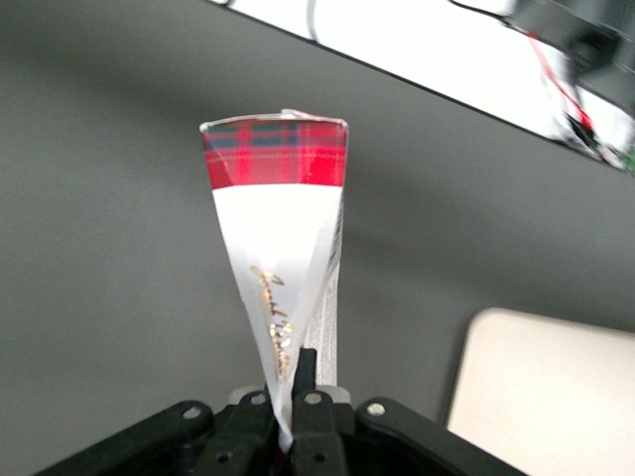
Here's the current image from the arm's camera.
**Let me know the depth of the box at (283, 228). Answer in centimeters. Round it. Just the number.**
12

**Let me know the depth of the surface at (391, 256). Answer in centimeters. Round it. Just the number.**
45

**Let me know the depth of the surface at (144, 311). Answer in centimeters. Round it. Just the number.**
41

